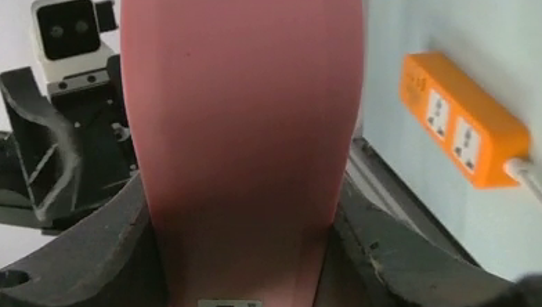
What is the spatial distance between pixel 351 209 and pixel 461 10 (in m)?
0.45

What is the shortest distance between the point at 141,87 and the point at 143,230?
24mm

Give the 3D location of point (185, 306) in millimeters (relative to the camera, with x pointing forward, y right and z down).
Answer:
(130, -18, 32)

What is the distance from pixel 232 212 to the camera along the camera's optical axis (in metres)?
0.10

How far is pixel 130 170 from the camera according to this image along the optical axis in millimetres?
380

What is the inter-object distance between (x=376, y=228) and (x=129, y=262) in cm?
3.9

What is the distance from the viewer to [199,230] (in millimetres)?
108

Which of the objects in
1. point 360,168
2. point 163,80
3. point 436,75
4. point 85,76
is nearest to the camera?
point 163,80

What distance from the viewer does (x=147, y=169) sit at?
0.314ft

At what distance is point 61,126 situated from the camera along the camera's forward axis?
12.43 inches

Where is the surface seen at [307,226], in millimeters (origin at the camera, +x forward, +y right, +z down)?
(109, 6, 13)

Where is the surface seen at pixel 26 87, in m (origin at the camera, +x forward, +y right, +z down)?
(0.367, -0.155, -0.042)

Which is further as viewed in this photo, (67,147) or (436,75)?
(436,75)

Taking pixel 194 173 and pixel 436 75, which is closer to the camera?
pixel 194 173

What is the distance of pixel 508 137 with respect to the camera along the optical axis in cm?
42.5

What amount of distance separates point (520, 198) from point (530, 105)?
0.07 m

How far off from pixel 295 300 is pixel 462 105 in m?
0.36

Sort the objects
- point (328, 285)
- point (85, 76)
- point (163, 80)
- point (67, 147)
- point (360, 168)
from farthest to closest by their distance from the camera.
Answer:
1. point (360, 168)
2. point (85, 76)
3. point (67, 147)
4. point (328, 285)
5. point (163, 80)

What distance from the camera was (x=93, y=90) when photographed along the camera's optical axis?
0.41 m

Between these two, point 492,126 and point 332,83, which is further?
point 492,126

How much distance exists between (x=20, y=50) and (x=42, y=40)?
376mm

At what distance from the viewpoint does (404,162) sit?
66.4 centimetres

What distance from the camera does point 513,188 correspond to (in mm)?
456
